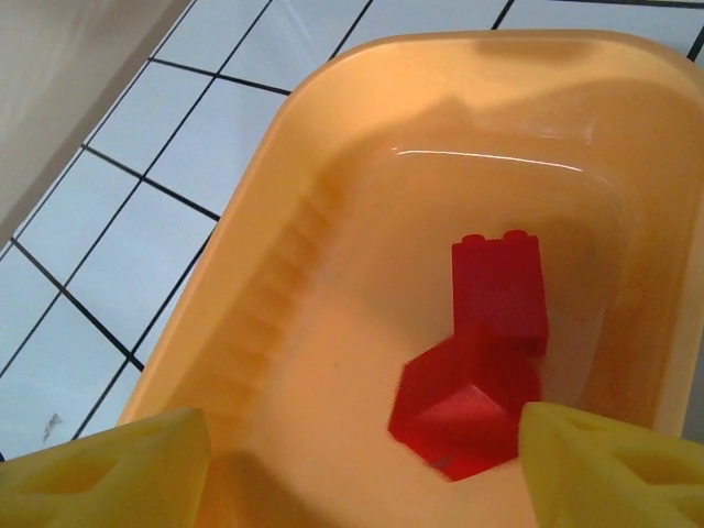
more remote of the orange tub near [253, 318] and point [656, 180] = the orange tub near [253, 318]
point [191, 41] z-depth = 37.8 centimetres
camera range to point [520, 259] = 15.7 centimetres
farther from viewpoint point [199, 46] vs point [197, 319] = point [199, 46]
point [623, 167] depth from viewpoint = 17.0 centimetres
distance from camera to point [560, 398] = 16.3 centimetres
